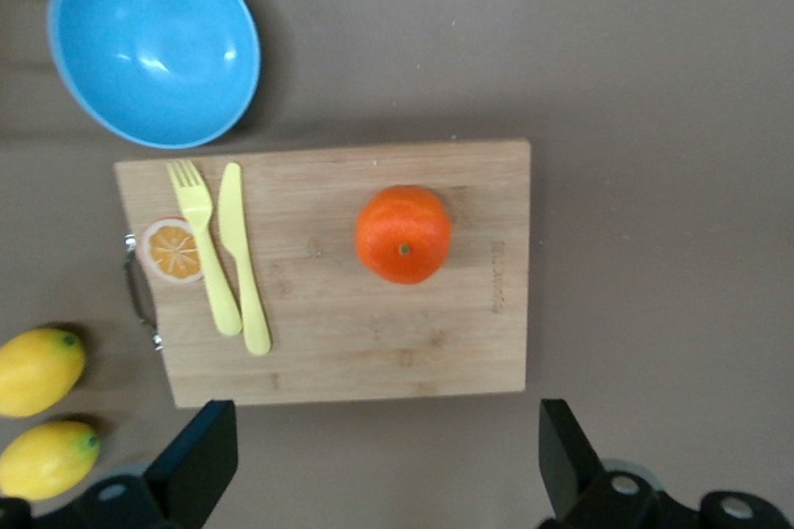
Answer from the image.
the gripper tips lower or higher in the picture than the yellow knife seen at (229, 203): Lower
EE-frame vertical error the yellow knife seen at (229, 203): 5.1 cm up
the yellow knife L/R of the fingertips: Left
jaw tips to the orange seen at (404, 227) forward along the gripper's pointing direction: 20.3 cm
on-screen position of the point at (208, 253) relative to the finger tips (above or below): Above
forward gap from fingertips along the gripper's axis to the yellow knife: 25.2 cm
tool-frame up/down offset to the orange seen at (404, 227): 3.7 cm up
